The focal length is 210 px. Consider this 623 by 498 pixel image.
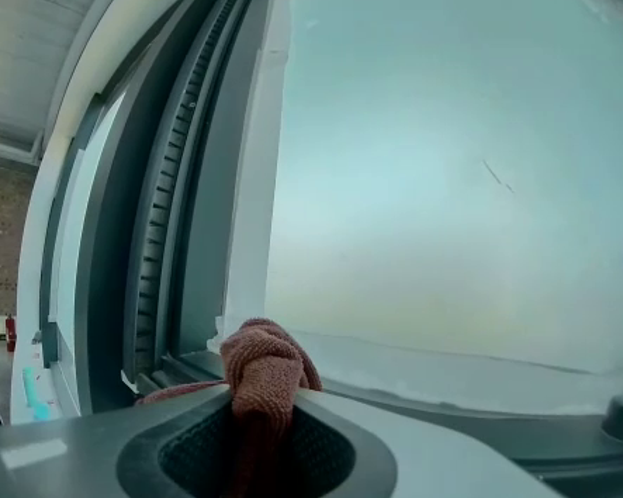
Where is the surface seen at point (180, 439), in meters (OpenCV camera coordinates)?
(-0.039, 0.059, 0.042)

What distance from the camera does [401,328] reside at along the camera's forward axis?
0.14 metres

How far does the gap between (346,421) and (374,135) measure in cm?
19.2

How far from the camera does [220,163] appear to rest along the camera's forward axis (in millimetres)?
192

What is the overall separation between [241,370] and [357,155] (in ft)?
0.57

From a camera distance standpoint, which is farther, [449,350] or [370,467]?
[449,350]

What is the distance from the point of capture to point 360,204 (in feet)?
0.54

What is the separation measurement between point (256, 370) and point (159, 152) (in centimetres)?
18.4

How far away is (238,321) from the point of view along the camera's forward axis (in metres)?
0.18

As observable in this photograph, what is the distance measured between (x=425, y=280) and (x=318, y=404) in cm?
10.5

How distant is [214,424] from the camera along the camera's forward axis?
0.06 metres

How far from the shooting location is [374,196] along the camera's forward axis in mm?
162

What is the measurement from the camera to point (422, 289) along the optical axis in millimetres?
137

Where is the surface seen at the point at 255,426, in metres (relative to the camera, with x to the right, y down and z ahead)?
(-0.019, 0.069, 0.063)

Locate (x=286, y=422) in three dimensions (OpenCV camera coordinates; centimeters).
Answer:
(-0.7, 6.7, 6.6)

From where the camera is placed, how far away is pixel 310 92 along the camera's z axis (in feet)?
0.68

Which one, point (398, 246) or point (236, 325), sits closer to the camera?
point (398, 246)

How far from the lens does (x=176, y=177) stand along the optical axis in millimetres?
155

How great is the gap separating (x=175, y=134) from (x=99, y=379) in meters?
0.23

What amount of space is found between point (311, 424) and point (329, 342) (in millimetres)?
88

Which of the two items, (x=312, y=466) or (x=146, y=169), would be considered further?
(x=146, y=169)
